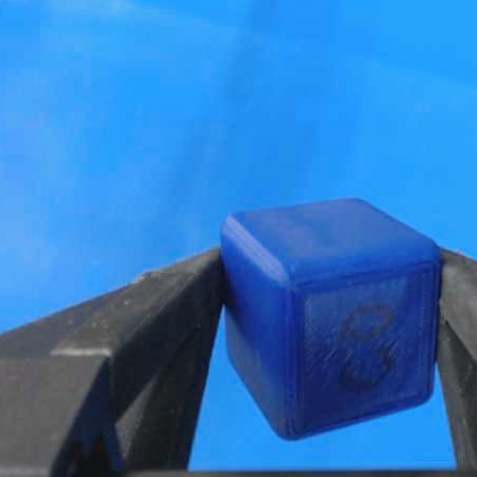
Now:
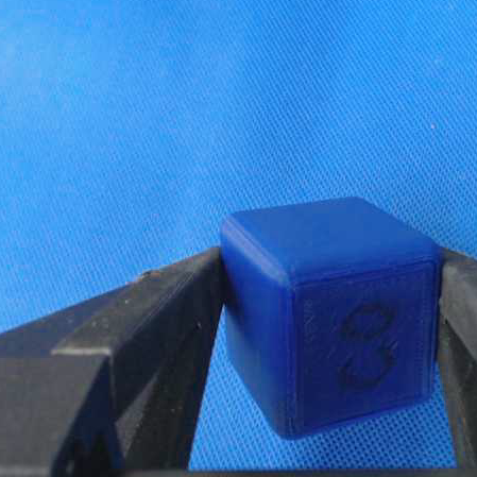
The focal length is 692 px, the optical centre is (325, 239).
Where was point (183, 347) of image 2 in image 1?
on the gripper
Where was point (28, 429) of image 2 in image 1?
on the gripper
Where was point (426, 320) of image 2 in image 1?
moved
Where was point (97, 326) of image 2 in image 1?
on the gripper
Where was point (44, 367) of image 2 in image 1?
on the gripper
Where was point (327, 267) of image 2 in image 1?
moved
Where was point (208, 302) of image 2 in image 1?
on the gripper
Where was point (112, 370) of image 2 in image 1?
on the gripper
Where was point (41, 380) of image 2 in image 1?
on the gripper
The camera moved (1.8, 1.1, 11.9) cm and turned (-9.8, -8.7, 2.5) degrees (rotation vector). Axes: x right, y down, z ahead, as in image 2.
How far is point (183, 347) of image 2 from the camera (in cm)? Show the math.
Same point in image 1: it moves with the camera, so can't triangulate
Estimated depth ≈ 13.2 cm
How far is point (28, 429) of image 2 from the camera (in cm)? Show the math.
Same point in image 1: it moves with the camera, so can't triangulate
Estimated depth ≈ 7.7 cm
